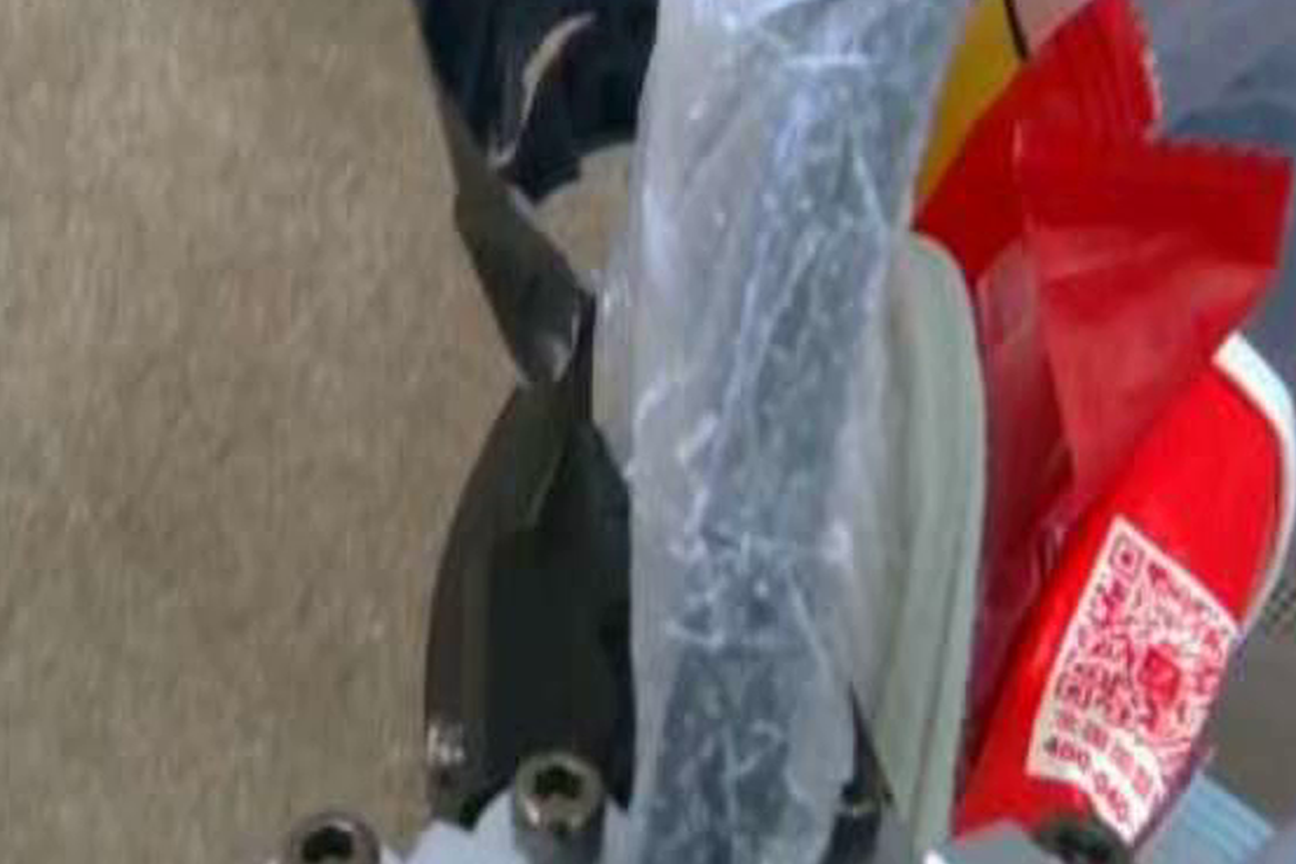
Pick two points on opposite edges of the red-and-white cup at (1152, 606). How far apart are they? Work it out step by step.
Physical span ≈ 2.7 cm
Edges: (1057, 564), (1239, 645)
Span in the image = √((1239 − 1057)² + (645 − 564)²) = 199 px
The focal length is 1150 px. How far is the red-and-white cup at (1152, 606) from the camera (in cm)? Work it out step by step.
Depth = focal length × physical span / span in the image = 1150 × 2.7 / 199 = 15.6 cm
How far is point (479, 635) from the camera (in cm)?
12.2
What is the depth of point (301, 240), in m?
0.394
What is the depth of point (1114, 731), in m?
0.157
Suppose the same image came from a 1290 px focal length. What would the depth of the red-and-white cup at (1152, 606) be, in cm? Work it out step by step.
Depth = focal length × physical span / span in the image = 1290 × 2.7 / 199 = 17.5 cm
